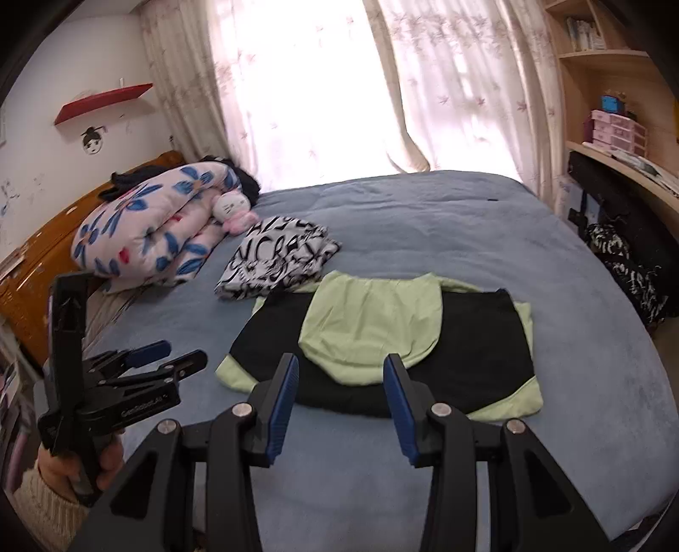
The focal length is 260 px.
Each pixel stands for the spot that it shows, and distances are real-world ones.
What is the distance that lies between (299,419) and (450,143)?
1363 millimetres

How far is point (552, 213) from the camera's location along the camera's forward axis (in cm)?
67.5

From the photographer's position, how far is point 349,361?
0.414 m

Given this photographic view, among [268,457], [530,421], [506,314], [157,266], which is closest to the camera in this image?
[268,457]

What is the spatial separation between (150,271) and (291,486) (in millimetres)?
771

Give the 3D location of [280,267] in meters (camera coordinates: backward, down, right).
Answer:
(-0.699, -0.067, -0.165)

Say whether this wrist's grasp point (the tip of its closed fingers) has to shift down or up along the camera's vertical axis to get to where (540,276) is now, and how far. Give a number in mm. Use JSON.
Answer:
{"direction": "up", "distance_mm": 73}

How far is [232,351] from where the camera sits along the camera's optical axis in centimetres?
48.6

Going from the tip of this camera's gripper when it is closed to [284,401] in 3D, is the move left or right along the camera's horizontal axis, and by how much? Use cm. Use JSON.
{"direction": "left", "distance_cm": 2.3}

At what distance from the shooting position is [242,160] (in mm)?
1341

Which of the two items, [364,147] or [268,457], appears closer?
[268,457]

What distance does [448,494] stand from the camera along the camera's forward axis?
4.6cm

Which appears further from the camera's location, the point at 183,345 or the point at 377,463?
the point at 183,345

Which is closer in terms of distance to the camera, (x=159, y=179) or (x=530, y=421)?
(x=530, y=421)

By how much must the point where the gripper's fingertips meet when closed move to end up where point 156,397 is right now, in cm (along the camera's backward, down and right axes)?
(-0.7, 3.7, -12.9)

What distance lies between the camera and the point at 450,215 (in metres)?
0.786

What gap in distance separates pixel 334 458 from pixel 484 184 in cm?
113.6

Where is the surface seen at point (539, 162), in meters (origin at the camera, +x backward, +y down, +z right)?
(-0.918, -0.664, 1.022)

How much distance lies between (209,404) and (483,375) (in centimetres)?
48.5

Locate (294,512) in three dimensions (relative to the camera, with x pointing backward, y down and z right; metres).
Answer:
(-0.250, 0.296, -0.062)

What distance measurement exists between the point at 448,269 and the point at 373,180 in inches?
31.61

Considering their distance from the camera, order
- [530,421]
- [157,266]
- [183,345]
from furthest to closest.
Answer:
[157,266], [183,345], [530,421]

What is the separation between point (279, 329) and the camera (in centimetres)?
52.3

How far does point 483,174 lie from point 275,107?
1148 mm

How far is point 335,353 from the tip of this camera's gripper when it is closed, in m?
0.305

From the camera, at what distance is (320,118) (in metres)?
1.143

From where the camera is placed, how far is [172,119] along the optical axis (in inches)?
46.53
